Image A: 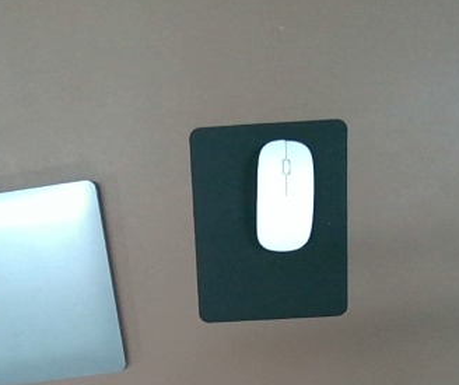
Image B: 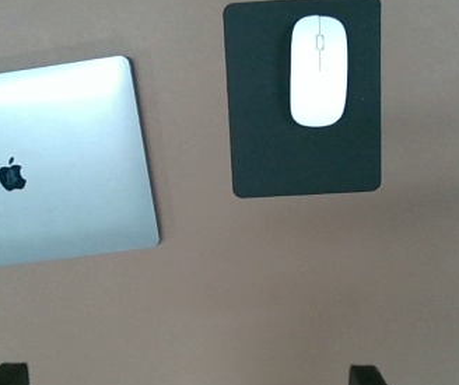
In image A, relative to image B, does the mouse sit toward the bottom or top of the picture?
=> Bottom.
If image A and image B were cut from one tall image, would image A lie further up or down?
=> Up.
